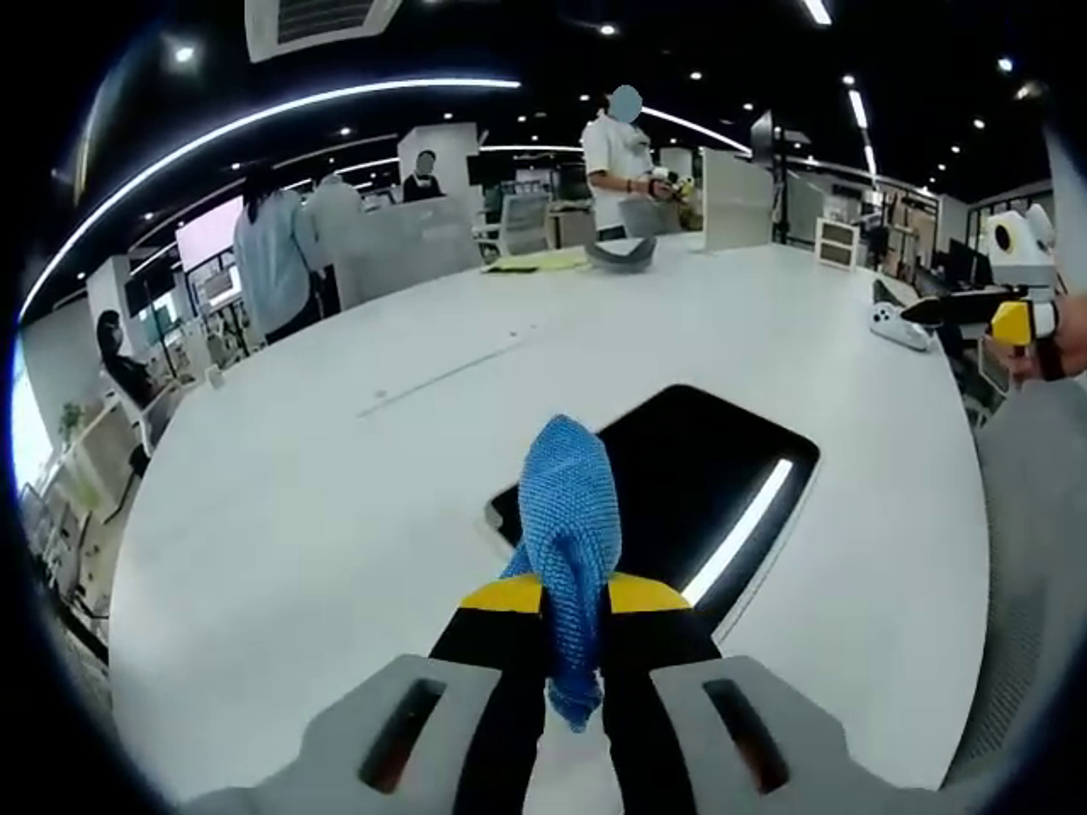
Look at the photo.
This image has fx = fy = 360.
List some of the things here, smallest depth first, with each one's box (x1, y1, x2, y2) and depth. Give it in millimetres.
1. black tablet: [487, 385, 820, 625]; 229 mm
2. white desk organizer: [815, 217, 859, 272]; 959 mm
3. gray office chair: [620, 197, 681, 238]; 1430 mm
4. gray office chair: [477, 194, 550, 256]; 2487 mm
5. computer monitor: [467, 153, 516, 187]; 3342 mm
6. computer monitor: [557, 161, 593, 200]; 5216 mm

